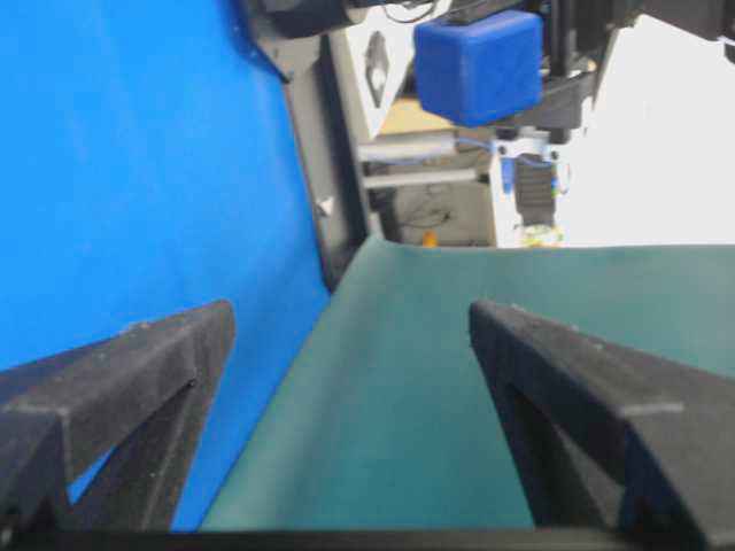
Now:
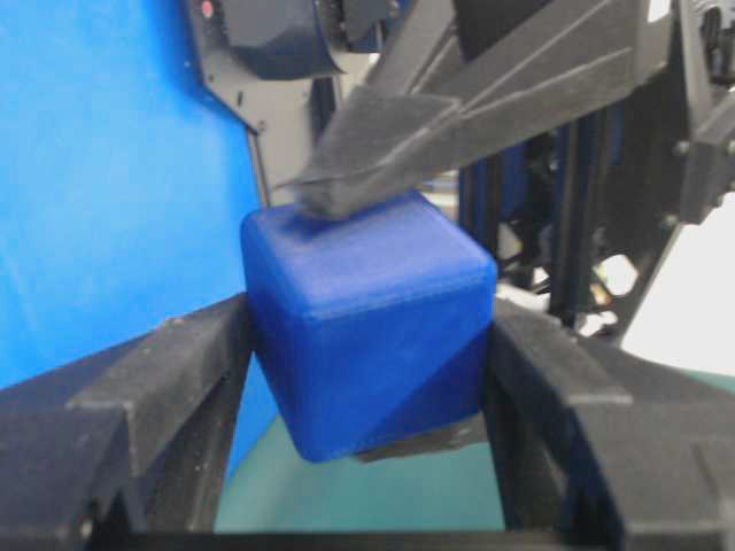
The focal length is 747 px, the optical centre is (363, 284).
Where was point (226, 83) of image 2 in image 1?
[266, 40]
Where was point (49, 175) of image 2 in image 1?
[166, 102]
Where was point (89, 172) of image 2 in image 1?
[188, 103]
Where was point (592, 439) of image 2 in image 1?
on the gripper
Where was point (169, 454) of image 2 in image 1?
on the gripper
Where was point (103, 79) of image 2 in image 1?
[190, 34]
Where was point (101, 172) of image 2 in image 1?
[195, 104]
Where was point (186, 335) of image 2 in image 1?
on the gripper
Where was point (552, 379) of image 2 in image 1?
on the gripper
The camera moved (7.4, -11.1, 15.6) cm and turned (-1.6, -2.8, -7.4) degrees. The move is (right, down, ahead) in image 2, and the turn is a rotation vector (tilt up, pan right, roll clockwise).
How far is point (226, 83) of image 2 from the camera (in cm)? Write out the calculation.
Same point in image 1: (266, 40)
Lens distortion: small
Corrected for the turn = (266, 40) rotated by (1.6, 2.8, 7.4) degrees = (336, 10)
Disparity in x = 336 - 226 = 110 px
Pixels from centre = 336 - 363 = -27 px
Depth = (focal length · move right - pixels from centre · move ahead) / disparity = (747 · 7.4 - (-27) · 15.6) / 110 = (5527.8 - (-421.2)) / 110 = 5949 / 110 = 54.1 cm
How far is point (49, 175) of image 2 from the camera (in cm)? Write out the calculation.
Same point in image 1: (166, 102)
Lens distortion: small
Corrected for the turn = (166, 102) rotated by (1.6, 2.8, 7.4) degrees = (229, 60)
Disparity in x = 229 - 49 = 180 px
Pixels from centre = 229 - 363 = -134 px
Depth = (focal length · move right - pixels from centre · move ahead) / disparity = (747 · 7.4 - (-134) · 15.6) / 180 = (5527.8 - (-2090.4)) / 180 = 7618.2 / 180 = 42.3 cm
